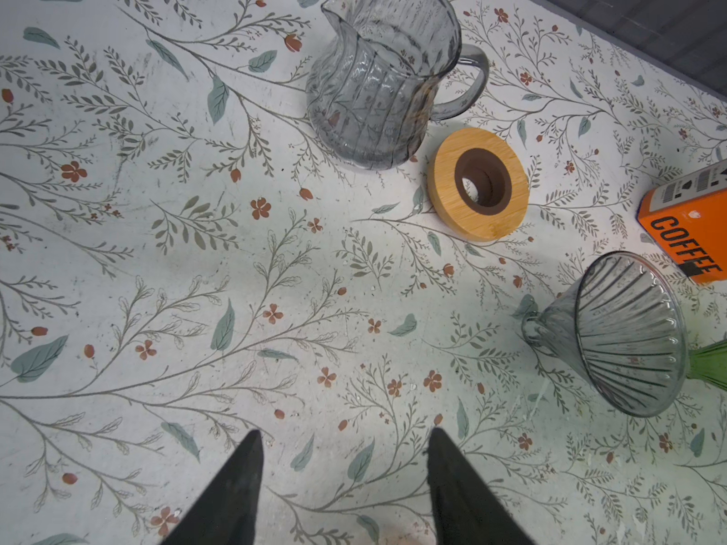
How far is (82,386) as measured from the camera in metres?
0.186

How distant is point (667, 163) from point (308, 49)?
469 millimetres

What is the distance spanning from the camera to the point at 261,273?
0.234 metres

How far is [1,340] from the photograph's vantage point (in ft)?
0.578

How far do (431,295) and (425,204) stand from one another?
80mm

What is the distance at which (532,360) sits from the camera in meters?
0.305

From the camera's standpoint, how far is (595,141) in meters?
0.384

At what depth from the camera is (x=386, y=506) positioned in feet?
0.782

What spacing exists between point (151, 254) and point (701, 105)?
0.708 meters

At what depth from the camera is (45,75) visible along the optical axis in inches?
8.09

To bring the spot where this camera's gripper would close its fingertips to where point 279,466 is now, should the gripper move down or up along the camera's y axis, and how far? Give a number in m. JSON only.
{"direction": "down", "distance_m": 0.080}

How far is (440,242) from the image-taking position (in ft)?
0.957

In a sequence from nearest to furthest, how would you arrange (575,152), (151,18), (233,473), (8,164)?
(233,473) < (8,164) < (151,18) < (575,152)

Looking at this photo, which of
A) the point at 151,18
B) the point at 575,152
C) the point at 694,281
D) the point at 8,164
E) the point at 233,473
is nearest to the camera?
the point at 233,473

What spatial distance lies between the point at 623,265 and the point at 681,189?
19.2 cm

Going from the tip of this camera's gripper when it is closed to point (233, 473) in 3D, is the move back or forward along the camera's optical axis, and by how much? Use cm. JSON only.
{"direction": "back", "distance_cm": 2.1}

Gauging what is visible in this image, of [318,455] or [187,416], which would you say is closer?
[187,416]

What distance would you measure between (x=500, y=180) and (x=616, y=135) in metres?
0.225

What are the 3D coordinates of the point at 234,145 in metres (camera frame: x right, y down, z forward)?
(-0.105, -0.097, 0.243)

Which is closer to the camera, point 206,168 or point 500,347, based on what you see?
point 206,168

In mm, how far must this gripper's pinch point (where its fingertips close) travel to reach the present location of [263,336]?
151

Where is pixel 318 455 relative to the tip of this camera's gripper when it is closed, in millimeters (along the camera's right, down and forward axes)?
(-27, 77, 134)

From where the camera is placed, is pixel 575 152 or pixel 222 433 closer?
pixel 222 433

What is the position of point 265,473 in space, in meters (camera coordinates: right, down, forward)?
(-0.071, 0.134, 0.214)

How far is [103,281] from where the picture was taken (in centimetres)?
19.9

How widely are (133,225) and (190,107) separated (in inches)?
3.89

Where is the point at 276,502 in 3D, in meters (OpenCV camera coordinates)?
(-0.062, 0.153, 0.214)
